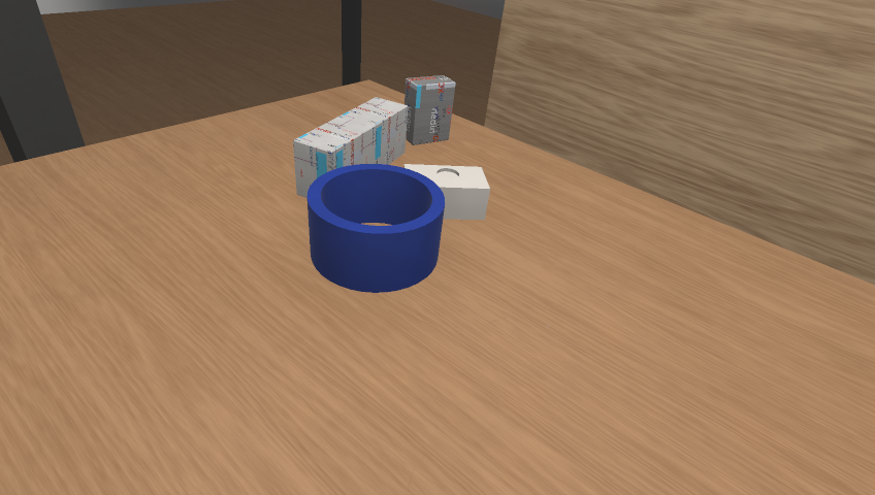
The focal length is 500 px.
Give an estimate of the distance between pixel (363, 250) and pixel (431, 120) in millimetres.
251
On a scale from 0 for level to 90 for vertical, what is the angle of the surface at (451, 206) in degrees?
90
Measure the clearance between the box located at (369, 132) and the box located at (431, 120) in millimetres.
21
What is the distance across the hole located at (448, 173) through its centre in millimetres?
19
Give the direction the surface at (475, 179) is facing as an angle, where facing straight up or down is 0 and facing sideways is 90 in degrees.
0
